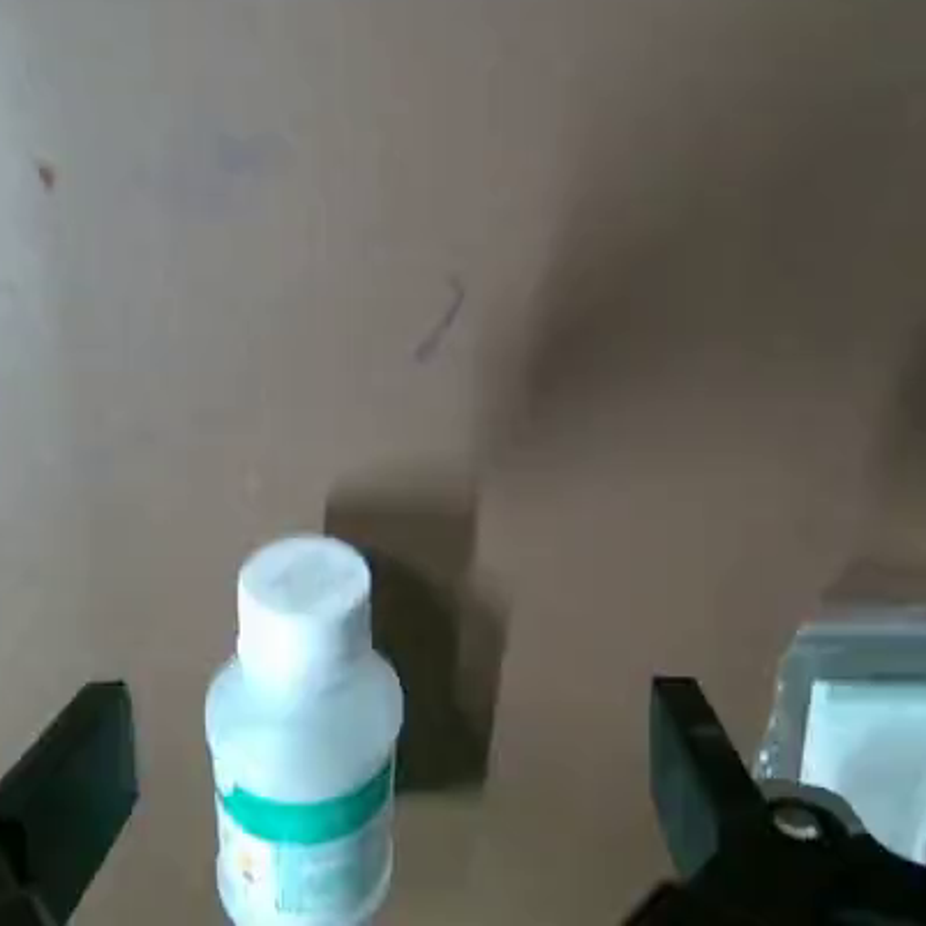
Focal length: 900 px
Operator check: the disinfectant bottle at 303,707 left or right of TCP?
Easy: left.
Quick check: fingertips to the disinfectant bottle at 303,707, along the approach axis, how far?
About 37 mm.
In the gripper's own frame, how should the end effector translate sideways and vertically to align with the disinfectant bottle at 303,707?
The gripper should go 23 mm to the left and 23 mm down.
